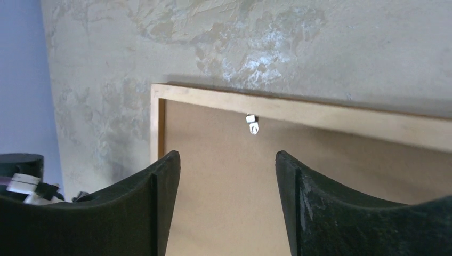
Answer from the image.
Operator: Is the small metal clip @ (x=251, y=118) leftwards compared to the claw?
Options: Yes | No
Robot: No
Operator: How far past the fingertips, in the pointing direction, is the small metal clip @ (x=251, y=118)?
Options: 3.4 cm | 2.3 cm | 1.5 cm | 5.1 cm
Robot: 5.1 cm
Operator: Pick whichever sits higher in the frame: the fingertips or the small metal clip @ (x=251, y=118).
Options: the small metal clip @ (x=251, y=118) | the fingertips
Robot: the small metal clip @ (x=251, y=118)
